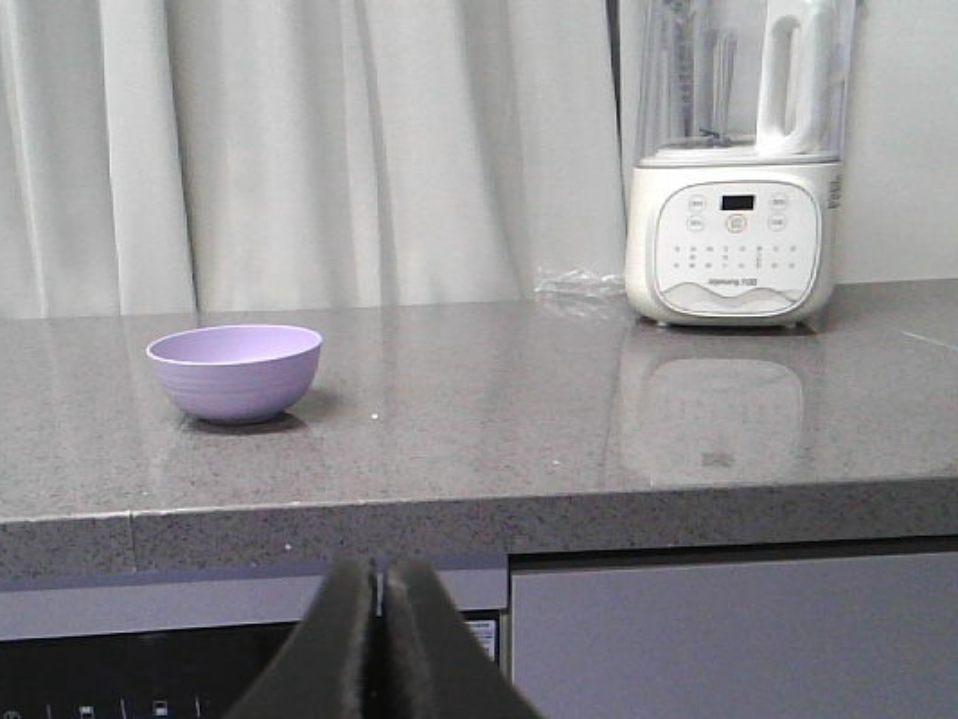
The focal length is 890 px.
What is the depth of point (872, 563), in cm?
56.6
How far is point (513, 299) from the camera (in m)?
1.140
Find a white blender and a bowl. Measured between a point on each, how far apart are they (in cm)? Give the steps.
White blender: pixel (736, 187), depth ≈ 85.0 cm
Bowl: pixel (232, 376), depth ≈ 61.9 cm
Gap in the image plane ≈ 47.7 cm
Depth gap = 85.0 − 61.9 = 23.1 cm
Total distance = √(gap in the image plane² + depth gap²) = √(47.7² + 23.1²) = 53.0 cm
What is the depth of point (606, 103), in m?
1.079
